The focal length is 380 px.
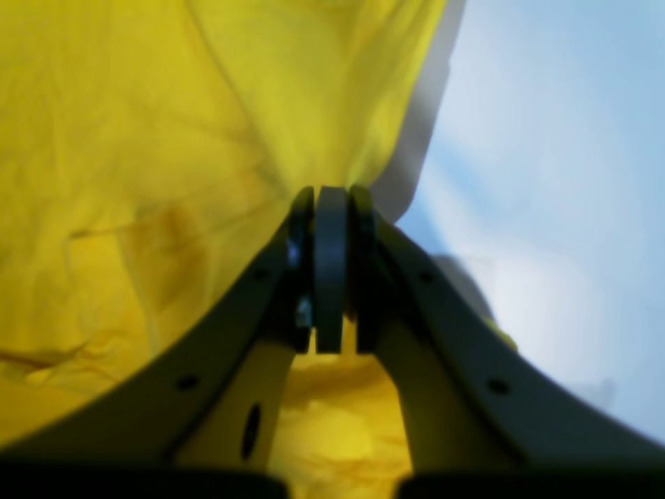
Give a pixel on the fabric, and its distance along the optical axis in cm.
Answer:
(104, 174), 20.1 cm

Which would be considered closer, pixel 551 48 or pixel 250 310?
pixel 250 310

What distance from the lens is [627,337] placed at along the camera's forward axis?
17.3cm

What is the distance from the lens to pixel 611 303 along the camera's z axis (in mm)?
172

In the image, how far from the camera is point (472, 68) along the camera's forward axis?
0.169m

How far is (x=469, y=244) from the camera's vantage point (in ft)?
0.596

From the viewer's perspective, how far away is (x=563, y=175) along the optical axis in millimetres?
168

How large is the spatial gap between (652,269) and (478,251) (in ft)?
0.247

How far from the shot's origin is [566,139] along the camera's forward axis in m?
0.165

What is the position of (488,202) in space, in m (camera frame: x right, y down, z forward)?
(0.073, -0.022, 0.176)

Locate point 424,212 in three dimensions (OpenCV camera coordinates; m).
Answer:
(0.045, -0.018, 0.183)

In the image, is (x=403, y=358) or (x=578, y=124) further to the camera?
(x=578, y=124)

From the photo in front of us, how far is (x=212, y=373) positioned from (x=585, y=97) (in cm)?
18.5

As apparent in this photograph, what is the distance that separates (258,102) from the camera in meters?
0.173

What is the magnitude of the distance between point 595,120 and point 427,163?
0.239 ft

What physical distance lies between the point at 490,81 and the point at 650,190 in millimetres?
85

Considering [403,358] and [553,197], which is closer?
[403,358]

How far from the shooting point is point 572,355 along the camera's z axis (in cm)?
17.9
